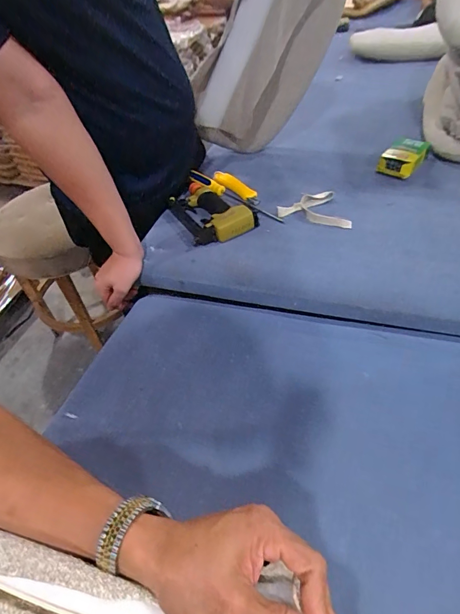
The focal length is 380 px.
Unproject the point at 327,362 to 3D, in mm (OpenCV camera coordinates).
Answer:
(153, 87, 594)

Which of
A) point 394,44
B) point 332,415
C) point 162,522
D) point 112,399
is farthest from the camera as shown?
point 394,44

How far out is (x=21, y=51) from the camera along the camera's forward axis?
1.730 ft

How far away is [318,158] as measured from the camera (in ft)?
3.20

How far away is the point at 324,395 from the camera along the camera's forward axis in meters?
0.56

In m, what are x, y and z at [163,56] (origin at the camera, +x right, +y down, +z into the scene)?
(-0.122, -0.460, 0.696)

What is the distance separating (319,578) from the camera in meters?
0.24

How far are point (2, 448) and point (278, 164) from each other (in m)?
0.88

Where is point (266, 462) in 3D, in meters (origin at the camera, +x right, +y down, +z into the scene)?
(0.047, 0.203, 0.494)

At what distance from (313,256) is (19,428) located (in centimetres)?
55.7

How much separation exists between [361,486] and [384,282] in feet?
1.07

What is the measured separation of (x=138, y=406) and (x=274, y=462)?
0.719 feet

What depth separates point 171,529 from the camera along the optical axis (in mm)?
260

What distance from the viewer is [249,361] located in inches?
24.45

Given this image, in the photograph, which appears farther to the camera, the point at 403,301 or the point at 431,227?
the point at 431,227

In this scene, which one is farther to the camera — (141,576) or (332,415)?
(332,415)

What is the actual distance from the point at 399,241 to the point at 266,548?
603 millimetres

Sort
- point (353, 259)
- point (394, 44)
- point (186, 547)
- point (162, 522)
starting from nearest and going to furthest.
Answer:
point (186, 547) → point (162, 522) → point (353, 259) → point (394, 44)

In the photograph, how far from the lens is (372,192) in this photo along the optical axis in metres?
0.82

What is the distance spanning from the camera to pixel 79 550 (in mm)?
264

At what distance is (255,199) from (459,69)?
1.499ft

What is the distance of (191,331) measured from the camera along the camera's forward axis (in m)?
0.67

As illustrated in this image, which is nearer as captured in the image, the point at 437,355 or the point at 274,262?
the point at 437,355
